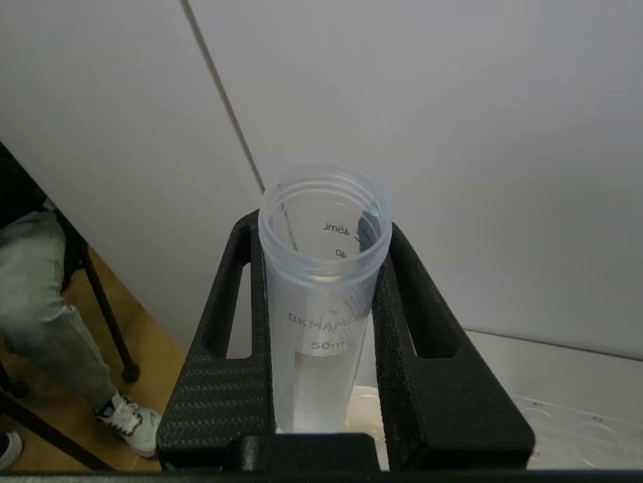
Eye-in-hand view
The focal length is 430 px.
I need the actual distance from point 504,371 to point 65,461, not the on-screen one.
Approximately 141.2 cm
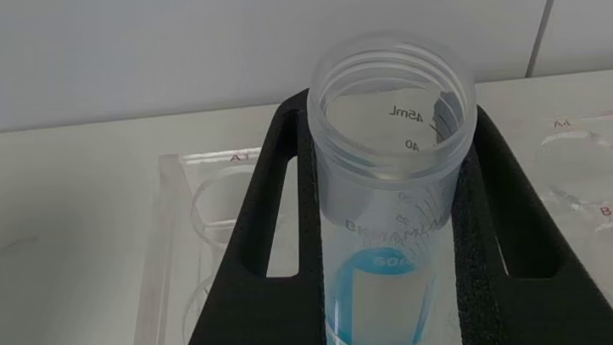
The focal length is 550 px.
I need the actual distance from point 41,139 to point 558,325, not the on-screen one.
Approximately 29.4 cm
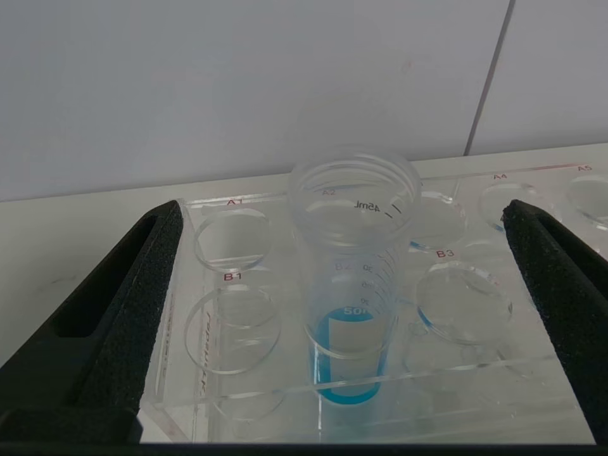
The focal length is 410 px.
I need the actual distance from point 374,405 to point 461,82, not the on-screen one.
Approximately 19.7 cm
